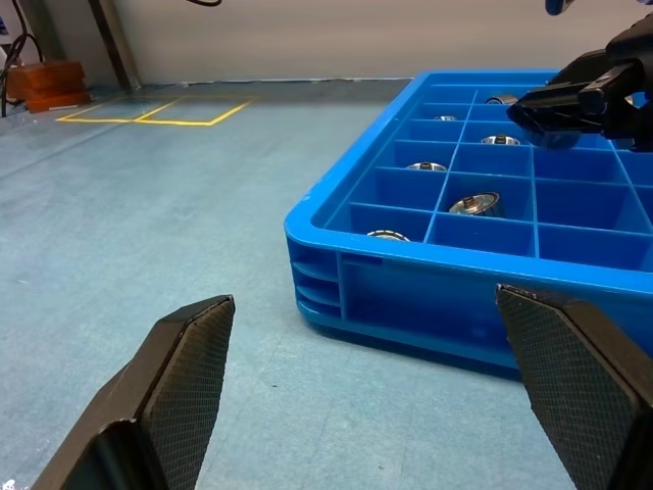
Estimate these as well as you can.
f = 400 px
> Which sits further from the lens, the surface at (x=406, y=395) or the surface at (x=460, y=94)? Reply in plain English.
The surface at (x=460, y=94) is the farther one.
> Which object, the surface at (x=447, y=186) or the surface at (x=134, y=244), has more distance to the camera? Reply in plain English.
It would be the surface at (x=134, y=244).
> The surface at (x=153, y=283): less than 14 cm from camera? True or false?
False
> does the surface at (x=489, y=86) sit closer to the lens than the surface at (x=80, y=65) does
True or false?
True
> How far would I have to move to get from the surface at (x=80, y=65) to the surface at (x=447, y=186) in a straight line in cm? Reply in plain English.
It's about 80.5 cm.
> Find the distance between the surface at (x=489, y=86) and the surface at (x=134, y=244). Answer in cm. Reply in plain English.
Just about 37.7 cm.
